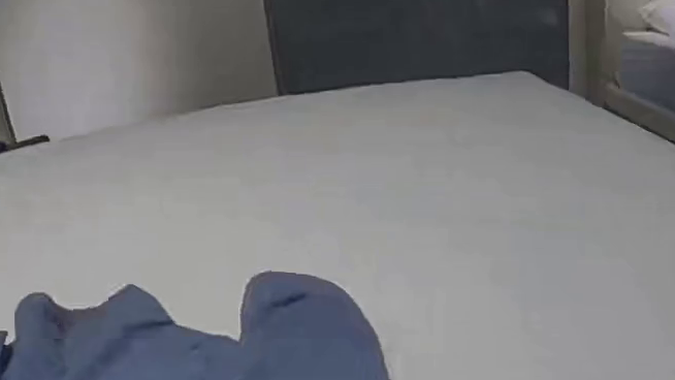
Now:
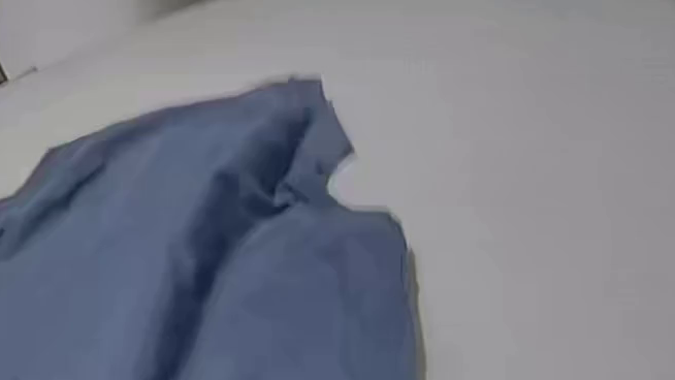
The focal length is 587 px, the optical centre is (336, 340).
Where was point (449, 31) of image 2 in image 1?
[507, 204]
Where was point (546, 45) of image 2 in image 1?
[620, 243]
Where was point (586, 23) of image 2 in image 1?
[657, 214]
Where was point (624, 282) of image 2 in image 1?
out of view
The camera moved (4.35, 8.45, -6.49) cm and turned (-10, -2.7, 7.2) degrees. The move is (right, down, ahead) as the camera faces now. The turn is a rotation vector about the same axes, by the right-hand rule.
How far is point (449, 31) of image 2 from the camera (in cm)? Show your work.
In image 1: (507, 204)
Lens distortion: too large to triangulate
Depth by eye ≈ 54.6 cm
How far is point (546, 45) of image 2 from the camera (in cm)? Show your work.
In image 1: (620, 243)
Lens distortion: too large to triangulate
Depth by eye ≈ 46.6 cm
